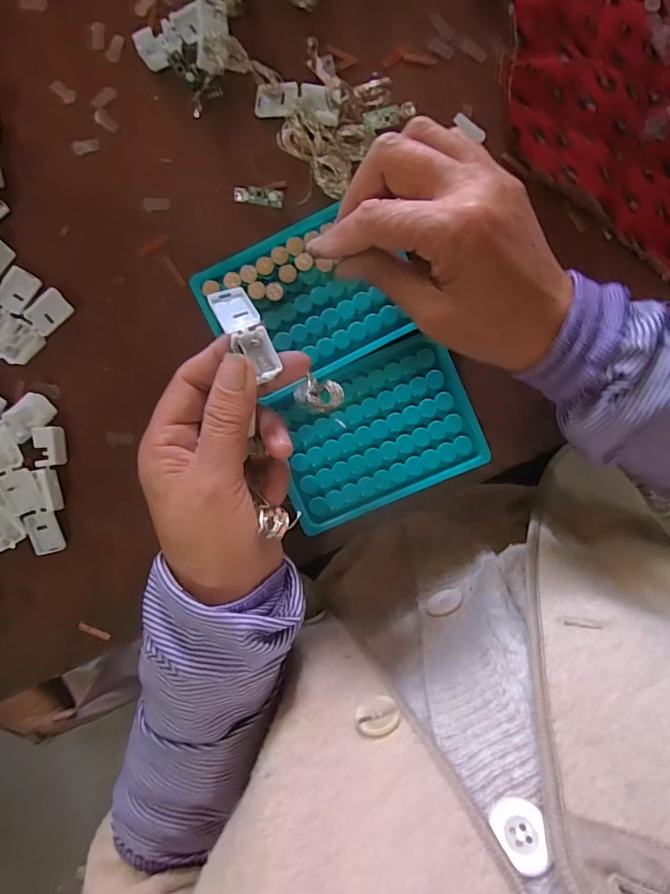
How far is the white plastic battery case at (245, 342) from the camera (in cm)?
23.9
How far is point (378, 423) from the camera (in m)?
0.303
